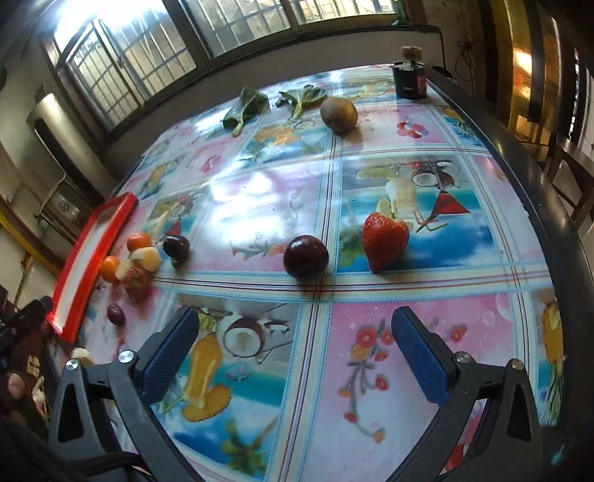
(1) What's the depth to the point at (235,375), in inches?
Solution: Estimated at 5 in.
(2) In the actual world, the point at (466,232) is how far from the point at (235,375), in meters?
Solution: Looks like 0.19 m.
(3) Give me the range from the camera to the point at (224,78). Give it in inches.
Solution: 40 in or so.
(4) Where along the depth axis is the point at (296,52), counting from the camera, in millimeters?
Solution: 870 mm or so.
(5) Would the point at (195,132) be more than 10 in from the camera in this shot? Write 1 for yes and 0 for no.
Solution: 1
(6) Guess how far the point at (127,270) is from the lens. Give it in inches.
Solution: 8 in.
